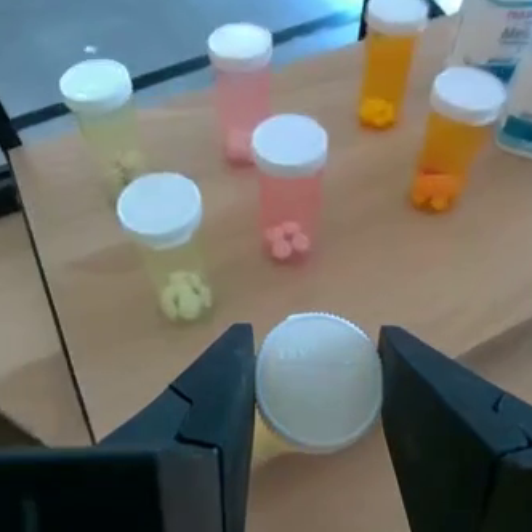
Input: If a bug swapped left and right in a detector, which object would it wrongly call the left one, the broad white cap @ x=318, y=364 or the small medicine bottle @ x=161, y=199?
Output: the broad white cap
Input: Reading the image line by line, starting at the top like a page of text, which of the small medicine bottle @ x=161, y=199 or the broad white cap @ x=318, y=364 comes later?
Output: the broad white cap
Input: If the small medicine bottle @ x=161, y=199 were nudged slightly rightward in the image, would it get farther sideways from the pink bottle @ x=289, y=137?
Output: no
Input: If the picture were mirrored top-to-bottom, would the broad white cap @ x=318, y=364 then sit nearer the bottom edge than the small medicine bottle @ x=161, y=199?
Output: no
